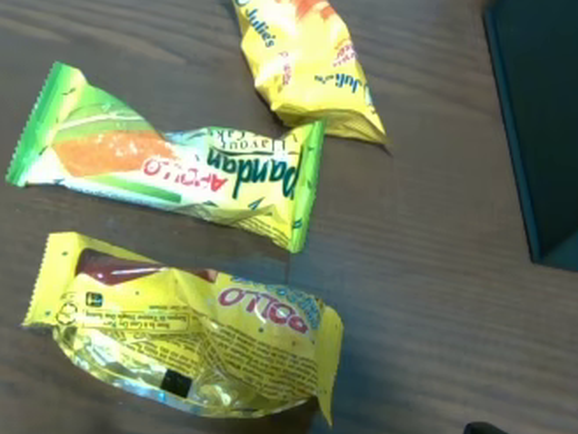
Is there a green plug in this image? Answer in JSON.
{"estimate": false}
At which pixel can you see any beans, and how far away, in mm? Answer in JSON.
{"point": null, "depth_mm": null}
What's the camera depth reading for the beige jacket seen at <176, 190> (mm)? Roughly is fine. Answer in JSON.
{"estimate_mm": null}
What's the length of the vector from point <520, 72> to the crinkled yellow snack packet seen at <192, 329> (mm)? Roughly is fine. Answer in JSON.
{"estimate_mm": 227}
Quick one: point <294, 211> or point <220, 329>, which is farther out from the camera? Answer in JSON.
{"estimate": "point <294, 211>"}
